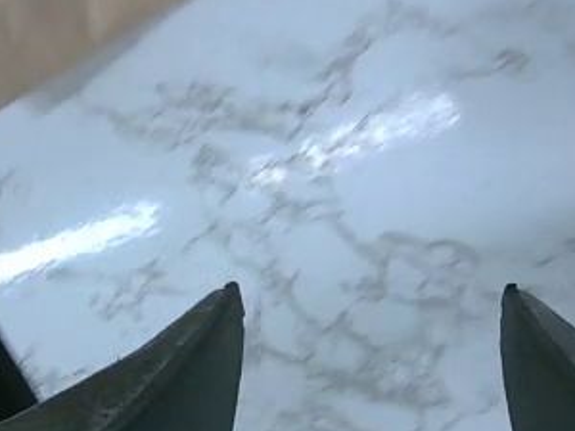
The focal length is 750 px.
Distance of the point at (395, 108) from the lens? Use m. 0.237 m.
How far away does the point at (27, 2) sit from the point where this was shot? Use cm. 25.2 cm.
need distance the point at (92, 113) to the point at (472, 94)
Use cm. 13.9 cm.
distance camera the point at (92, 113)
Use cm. 28.3 cm.
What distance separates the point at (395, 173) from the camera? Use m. 0.245 m.
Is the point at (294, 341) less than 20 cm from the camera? Nope.
